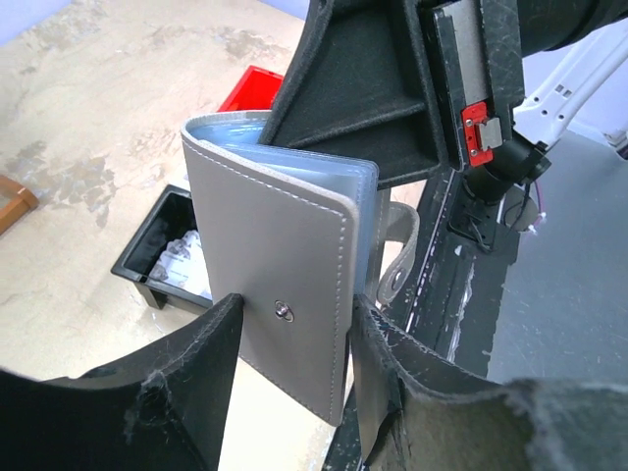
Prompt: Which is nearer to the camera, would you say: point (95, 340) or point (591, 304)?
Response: point (95, 340)

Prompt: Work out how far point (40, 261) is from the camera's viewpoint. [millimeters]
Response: 445 millimeters

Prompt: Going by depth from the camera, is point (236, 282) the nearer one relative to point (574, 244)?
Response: yes

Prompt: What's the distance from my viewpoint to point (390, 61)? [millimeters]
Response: 126 millimeters

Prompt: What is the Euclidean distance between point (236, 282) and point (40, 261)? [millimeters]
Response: 425 millimeters

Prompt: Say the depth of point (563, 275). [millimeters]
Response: 565 millimeters

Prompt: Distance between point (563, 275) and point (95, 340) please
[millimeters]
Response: 632 millimeters

